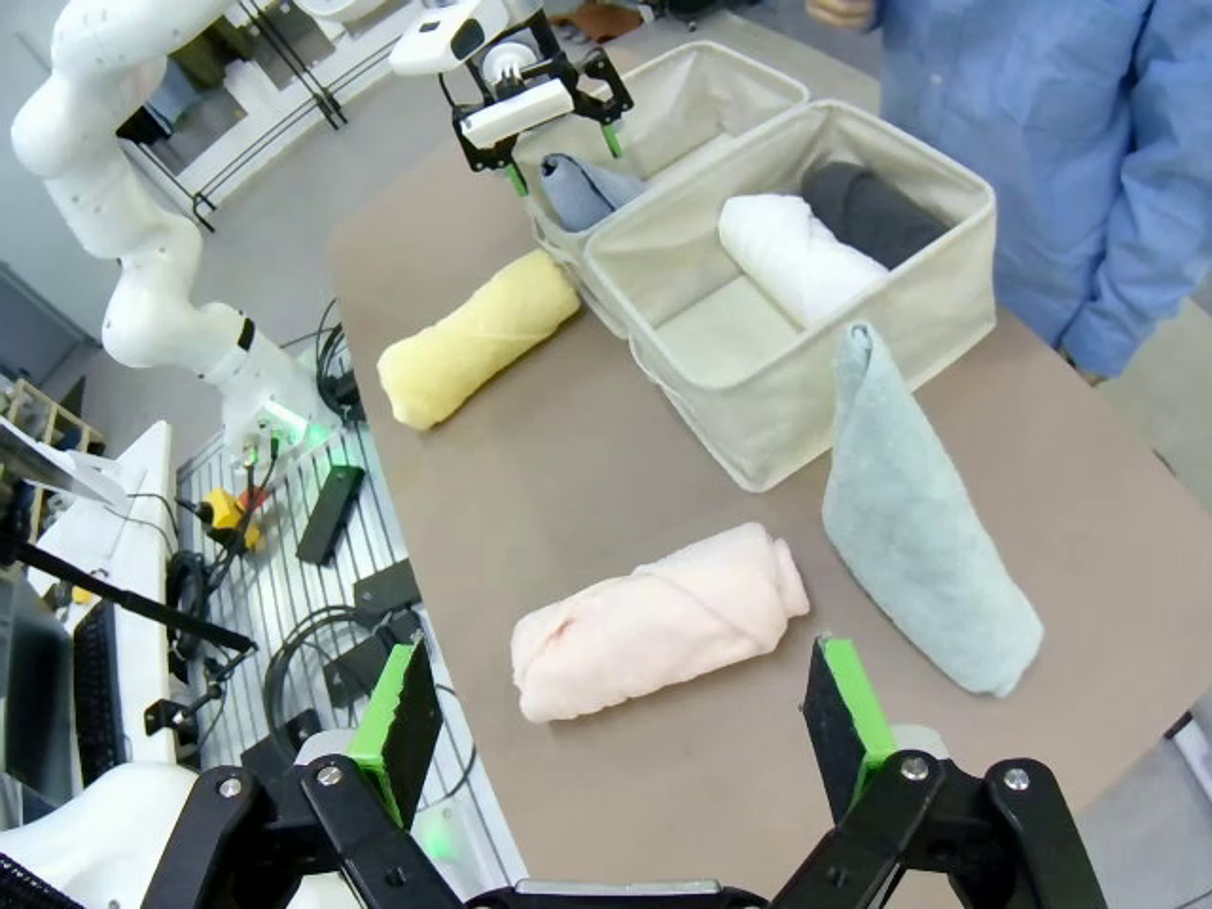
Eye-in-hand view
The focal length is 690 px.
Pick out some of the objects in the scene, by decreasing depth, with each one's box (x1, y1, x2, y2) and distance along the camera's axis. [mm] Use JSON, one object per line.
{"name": "black keyboard", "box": [72, 600, 127, 786], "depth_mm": 848}
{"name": "beige fabric storage bin", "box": [513, 42, 809, 337], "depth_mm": 726}
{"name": "yellow rolled towel", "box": [377, 250, 579, 430], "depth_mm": 672}
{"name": "blue-gray rolled towel", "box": [540, 153, 646, 233], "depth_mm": 576}
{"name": "white rolled towel", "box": [718, 195, 888, 330], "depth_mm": 560}
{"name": "dark gray rolled towel", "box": [801, 163, 949, 269], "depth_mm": 547}
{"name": "beige fabric storage bin", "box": [585, 102, 996, 492], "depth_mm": 446}
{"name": "pink rolled towel", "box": [511, 523, 809, 723], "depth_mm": 442}
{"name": "light blue rolled towel", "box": [824, 322, 1043, 697], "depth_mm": 383}

